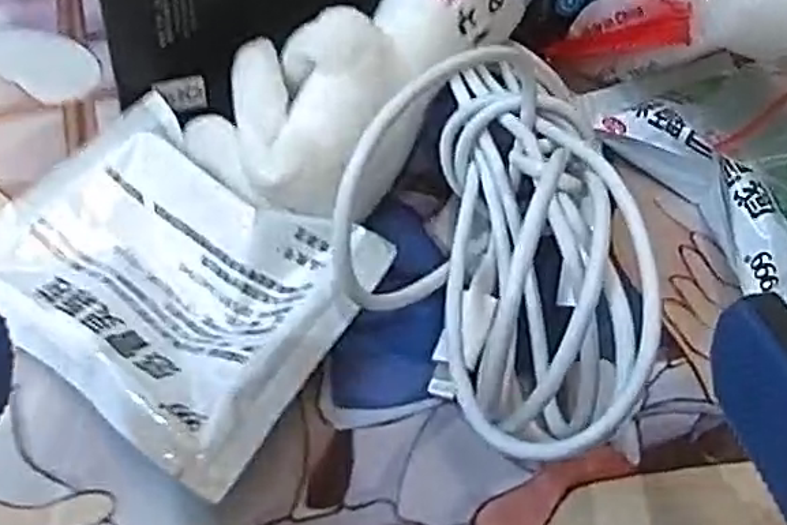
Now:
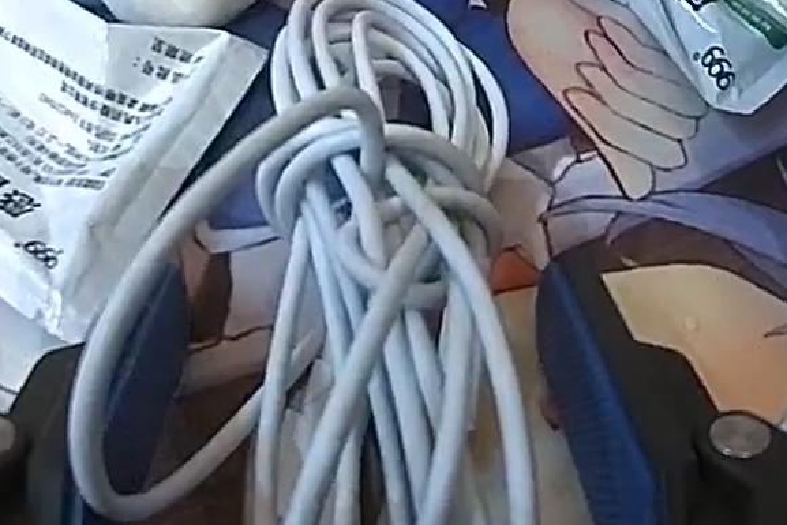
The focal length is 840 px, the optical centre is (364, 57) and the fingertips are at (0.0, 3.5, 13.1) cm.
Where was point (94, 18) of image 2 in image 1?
[236, 198]
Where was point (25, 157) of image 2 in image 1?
[163, 322]
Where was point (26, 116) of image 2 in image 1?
[164, 282]
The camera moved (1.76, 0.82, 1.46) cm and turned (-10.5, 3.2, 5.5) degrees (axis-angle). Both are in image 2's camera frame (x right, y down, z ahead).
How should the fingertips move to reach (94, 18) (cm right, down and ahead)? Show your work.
In image 1: (236, 198)
Lens distortion: too large to triangulate
Depth by eye ≈ 14.6 cm
Right of the camera ≈ -4.9 cm
Down from the camera ≈ -0.7 cm
Offset = (right, down, depth) - fingertips = (-4.9, -0.7, 14.6) - (0.0, 3.5, 13.1) = (-4.9, -4.2, 1.5) cm
Between the fingers? no
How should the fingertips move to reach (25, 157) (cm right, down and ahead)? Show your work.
In image 1: (163, 322)
Lens distortion: too large to triangulate
Depth by eye ≈ 13.9 cm
Right of the camera ≈ -6.0 cm
Down from the camera ≈ 1.8 cm
Offset = (right, down, depth) - fingertips = (-6.0, 1.8, 13.9) - (0.0, 3.5, 13.1) = (-6.0, -1.7, 0.8) cm
Between the fingers? no
